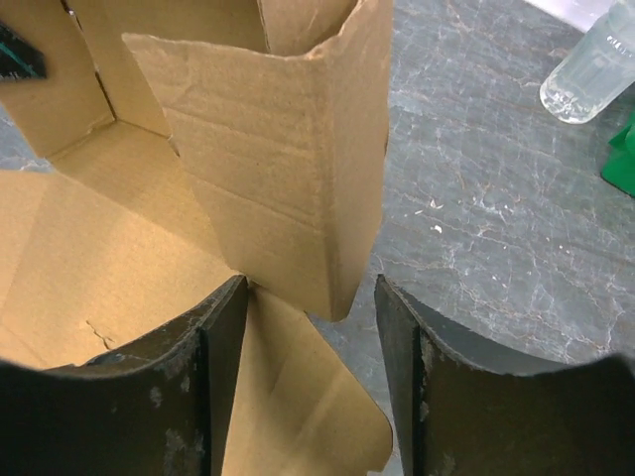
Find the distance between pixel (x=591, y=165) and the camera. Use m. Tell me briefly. Roughly 0.397 m from the viewpoint.
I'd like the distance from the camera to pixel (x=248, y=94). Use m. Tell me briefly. Maybe 0.085 m.
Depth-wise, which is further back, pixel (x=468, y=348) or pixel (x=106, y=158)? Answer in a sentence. Pixel (x=106, y=158), it's more distant.
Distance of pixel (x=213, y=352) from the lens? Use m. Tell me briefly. Somewhere near 0.102 m.
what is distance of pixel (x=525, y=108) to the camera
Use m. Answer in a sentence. I'd say 0.418 m.
